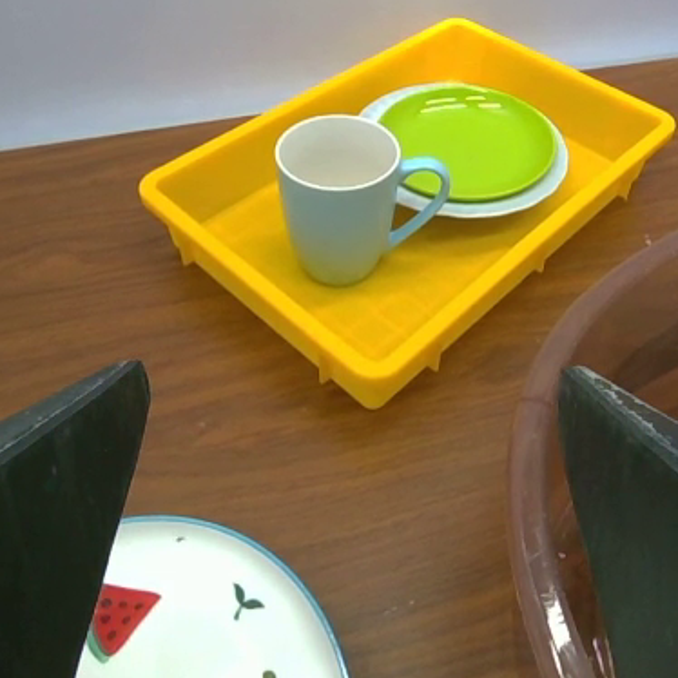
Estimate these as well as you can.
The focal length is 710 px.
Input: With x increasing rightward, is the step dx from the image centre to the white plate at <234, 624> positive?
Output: no
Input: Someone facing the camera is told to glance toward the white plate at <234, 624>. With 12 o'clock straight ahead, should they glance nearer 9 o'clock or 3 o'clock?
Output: 3 o'clock
